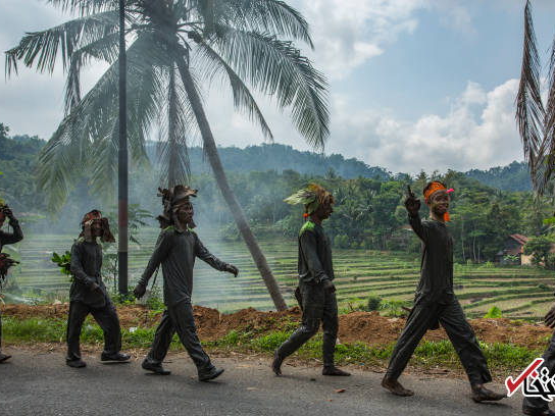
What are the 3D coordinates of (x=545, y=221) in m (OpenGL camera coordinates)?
(2.55, -0.13, -4.45)

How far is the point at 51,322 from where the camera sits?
24.6 ft

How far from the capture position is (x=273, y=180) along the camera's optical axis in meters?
26.6

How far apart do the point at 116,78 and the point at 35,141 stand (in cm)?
3545

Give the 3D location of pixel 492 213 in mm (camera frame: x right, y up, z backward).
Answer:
(10921, -285, -23868)

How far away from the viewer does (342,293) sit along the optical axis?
78.9ft

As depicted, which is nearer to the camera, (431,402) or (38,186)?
(431,402)

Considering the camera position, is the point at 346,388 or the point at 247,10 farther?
the point at 247,10

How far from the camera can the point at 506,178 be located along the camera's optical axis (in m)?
68.2

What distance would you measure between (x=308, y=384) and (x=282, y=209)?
2118cm

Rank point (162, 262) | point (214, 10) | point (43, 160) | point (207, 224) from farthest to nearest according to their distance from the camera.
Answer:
point (207, 224) > point (43, 160) > point (214, 10) > point (162, 262)

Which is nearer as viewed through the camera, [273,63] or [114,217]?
[273,63]

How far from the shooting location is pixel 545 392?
3.54 m

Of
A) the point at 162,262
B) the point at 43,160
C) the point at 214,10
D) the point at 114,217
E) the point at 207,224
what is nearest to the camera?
the point at 162,262

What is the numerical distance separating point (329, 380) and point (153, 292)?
7.03 meters

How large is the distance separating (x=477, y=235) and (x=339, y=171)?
136 ft

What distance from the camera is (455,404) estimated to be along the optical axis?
389 centimetres

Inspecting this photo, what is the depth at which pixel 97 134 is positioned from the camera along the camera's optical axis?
1067 centimetres

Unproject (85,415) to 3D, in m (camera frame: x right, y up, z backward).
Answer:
(-1.55, -1.67, -3.83)

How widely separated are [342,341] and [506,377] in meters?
1.96

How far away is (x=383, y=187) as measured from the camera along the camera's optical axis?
2690 centimetres

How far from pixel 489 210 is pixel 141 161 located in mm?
18193

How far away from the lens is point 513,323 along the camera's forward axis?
639 centimetres
